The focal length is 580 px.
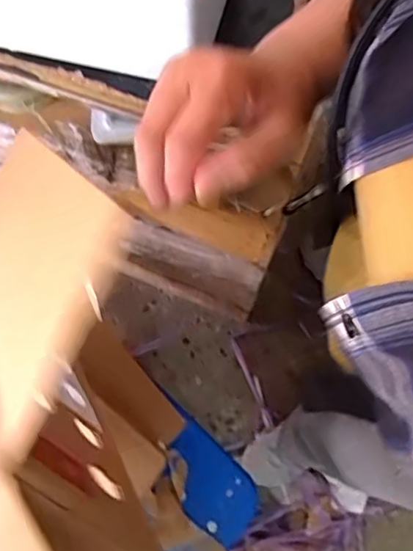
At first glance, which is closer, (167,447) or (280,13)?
(280,13)

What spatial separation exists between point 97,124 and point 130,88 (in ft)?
0.387

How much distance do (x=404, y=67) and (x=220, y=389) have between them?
1.130 metres

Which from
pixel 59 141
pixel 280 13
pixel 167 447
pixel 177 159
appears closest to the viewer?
pixel 177 159

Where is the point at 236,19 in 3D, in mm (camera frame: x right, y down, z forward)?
(36, -306, 654)

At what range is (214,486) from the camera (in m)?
1.110

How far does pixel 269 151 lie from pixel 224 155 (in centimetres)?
2.6

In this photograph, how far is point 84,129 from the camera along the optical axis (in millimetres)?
749

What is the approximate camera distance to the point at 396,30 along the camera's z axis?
26.7 cm

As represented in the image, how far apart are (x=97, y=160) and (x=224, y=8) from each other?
0.833 feet

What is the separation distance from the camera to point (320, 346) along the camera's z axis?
138.6 centimetres

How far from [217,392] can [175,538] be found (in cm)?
39.8

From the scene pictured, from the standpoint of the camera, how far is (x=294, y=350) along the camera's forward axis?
4.532ft

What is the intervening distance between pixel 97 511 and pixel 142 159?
0.761 ft

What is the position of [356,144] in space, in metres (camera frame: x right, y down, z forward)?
(0.081, -0.072, 0.314)

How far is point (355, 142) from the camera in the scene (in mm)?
316

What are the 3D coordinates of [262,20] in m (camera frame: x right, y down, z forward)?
(0.067, -0.303, 0.654)

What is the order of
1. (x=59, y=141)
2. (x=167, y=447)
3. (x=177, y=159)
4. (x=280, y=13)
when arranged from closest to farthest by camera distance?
(x=177, y=159) < (x=280, y=13) < (x=59, y=141) < (x=167, y=447)

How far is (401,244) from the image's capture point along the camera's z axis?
11.34 inches

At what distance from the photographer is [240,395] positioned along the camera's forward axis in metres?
1.351

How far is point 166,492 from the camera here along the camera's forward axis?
102.2cm
